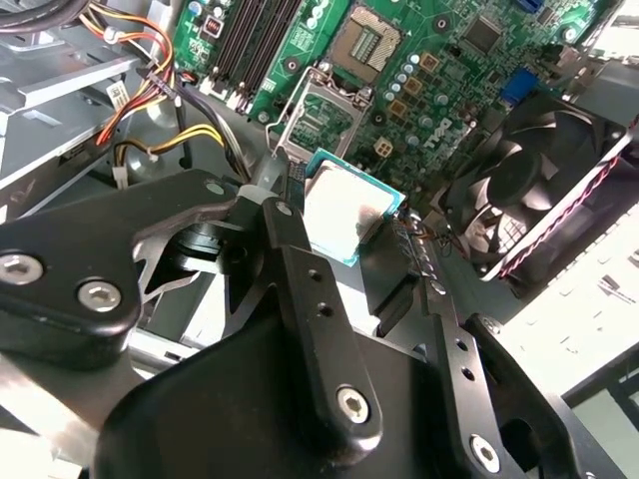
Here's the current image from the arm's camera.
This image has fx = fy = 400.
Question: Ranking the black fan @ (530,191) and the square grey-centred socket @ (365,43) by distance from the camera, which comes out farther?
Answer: The square grey-centred socket

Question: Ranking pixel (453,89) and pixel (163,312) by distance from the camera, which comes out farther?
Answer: Pixel (453,89)

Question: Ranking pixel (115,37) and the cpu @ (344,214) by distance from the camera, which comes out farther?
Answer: Pixel (115,37)

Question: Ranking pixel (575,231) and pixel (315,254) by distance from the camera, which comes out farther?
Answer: Pixel (575,231)

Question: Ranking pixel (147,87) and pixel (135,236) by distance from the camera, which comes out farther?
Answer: Pixel (147,87)

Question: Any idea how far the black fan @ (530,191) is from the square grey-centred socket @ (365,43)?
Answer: Around 15.0 centimetres

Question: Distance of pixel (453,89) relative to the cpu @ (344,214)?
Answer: Around 19.2 centimetres

